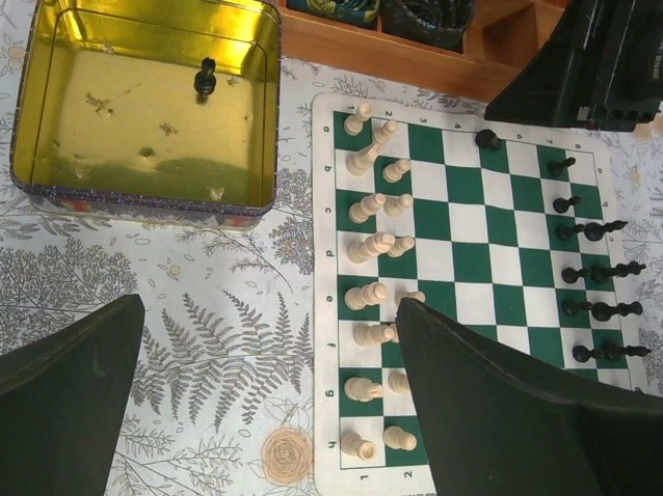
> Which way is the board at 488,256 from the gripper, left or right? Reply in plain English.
Right, judging by the image.
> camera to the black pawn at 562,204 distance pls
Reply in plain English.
That's 43.6 centimetres.
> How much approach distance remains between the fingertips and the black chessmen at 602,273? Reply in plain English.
Estimated 17.7 centimetres.
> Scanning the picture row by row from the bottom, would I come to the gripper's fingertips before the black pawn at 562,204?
Yes.
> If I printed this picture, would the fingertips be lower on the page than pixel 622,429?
No.
